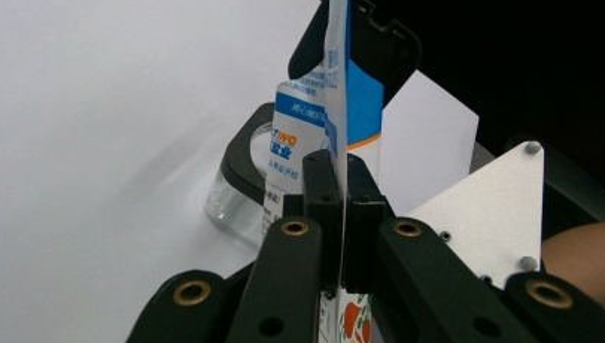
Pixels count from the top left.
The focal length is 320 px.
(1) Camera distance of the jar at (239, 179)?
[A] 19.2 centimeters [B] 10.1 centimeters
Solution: [A] 19.2 centimeters
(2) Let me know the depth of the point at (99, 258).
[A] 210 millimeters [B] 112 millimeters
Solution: [A] 210 millimeters
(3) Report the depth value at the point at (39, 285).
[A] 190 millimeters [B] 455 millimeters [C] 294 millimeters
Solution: [A] 190 millimeters
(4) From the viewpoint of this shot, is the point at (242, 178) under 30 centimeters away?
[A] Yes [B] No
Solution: [A] Yes
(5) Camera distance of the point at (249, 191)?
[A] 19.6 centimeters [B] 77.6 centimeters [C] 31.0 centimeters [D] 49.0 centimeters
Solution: [A] 19.6 centimeters
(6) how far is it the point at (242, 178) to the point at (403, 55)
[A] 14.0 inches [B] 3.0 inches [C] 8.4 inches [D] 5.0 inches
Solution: [D] 5.0 inches
